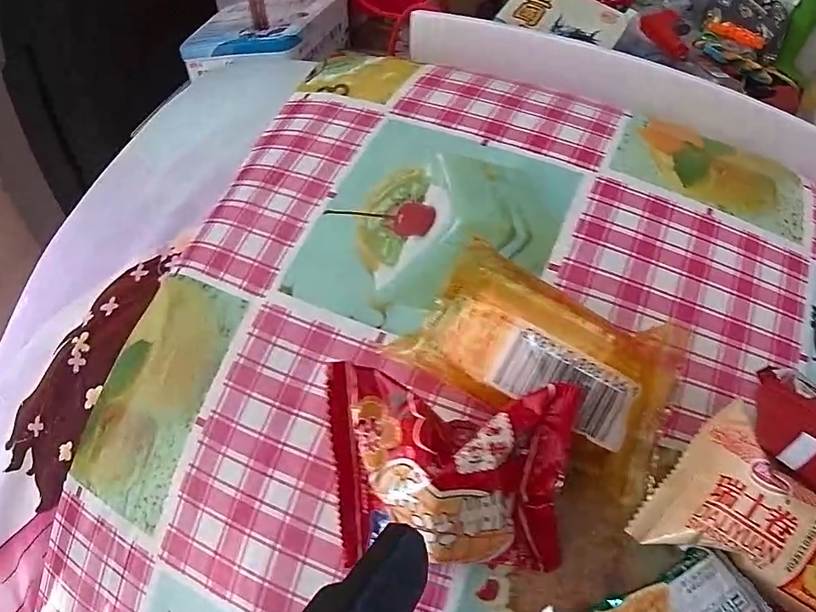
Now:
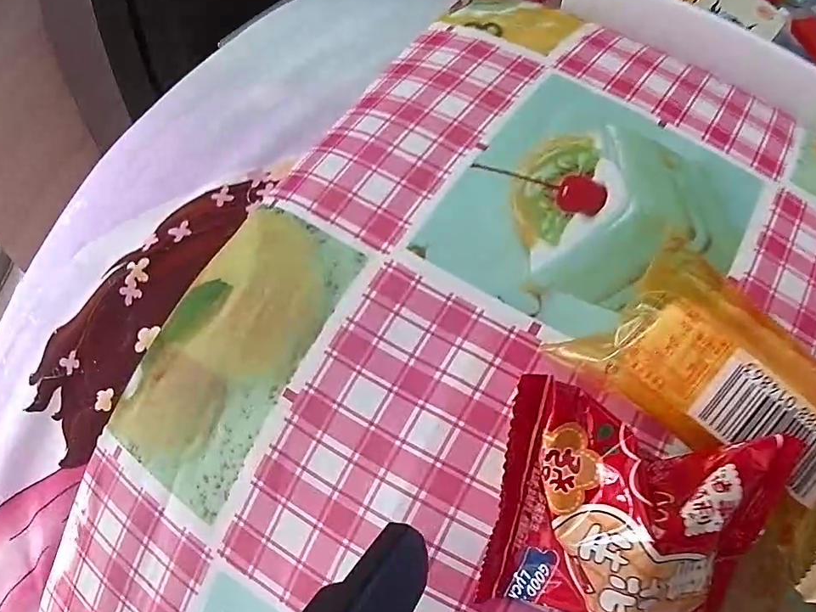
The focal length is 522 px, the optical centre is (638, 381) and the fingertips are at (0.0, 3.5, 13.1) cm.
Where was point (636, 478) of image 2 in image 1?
[421, 432]
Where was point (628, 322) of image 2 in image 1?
[430, 315]
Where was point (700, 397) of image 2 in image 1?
[493, 365]
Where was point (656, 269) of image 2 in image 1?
[450, 267]
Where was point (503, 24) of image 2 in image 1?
[349, 83]
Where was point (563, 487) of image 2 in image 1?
[371, 449]
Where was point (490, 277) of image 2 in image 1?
[344, 301]
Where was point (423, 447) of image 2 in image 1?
[299, 447]
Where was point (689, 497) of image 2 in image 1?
[464, 443]
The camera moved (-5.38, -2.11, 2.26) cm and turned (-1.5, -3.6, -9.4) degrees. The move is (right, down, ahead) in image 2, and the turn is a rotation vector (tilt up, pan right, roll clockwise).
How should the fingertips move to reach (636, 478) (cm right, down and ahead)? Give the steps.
In image 1: (421, 432)
Lens distortion: too large to triangulate
Depth ≈ 12.0 cm
Right of the camera = (x - centre x) * depth / focal length = (636 - 638) * 12.0 / 522 = 0.0 cm
Down from the camera = (y - centre y) * depth / focal length = (478 - 381) * 12.0 / 522 = 2.2 cm
From the fingertips = (right, down, depth) - fingertips = (0.0, 2.2, 12.0) - (0.0, 3.5, 13.1) = (0.0, -1.3, -1.1) cm
Is that point where the fingertips would close? maybe
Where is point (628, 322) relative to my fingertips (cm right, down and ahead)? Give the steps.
In image 1: (430, 315)
Lens distortion: too large to triangulate
Depth ≈ 15.1 cm
Right of the camera = (x - centre x) * depth / focal length = (628 - 638) * 15.1 / 522 = -0.3 cm
Down from the camera = (y - centre y) * depth / focal length = (322 - 381) * 15.1 / 522 = -1.7 cm
From the fingertips = (right, down, depth) - fingertips = (-0.3, -1.7, 15.1) - (0.0, 3.5, 13.1) = (-0.3, -5.2, 2.0) cm
Is that point where the fingertips would close? no
